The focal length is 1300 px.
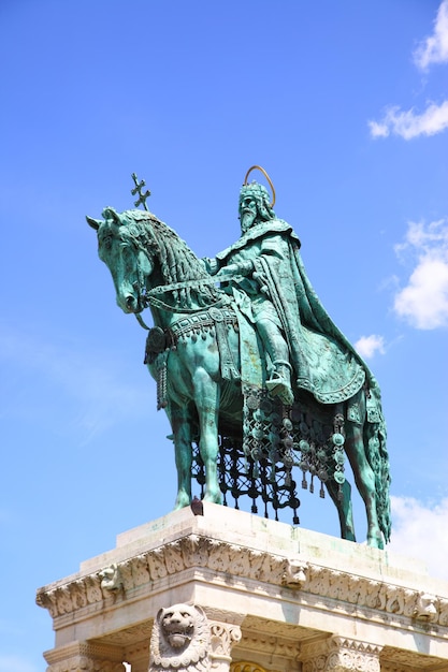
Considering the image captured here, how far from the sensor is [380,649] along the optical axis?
829 inches

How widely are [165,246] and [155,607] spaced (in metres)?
6.14

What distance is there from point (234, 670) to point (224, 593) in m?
1.85

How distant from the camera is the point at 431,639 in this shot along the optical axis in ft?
72.1

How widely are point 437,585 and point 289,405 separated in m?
4.12

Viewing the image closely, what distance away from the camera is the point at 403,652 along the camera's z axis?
850 inches

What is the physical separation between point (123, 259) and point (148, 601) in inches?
222

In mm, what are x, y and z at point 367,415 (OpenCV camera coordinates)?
(2608, 1450, 23531)

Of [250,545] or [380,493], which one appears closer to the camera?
[250,545]

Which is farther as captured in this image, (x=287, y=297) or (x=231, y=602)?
(x=287, y=297)

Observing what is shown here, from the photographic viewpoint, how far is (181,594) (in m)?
19.2

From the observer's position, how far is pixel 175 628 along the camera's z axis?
18.7 metres

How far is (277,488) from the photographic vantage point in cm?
2270

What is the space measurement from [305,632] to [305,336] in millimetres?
5373

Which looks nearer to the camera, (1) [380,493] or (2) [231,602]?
(2) [231,602]

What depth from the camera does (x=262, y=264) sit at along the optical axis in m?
23.1

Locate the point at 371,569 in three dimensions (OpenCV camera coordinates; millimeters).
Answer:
(2450, 3890, 21625)

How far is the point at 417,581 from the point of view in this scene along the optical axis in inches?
875

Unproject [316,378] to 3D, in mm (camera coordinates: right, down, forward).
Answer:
(1606, 738, 22578)

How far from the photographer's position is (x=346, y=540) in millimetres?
22062

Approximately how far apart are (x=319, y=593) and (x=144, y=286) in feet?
19.1
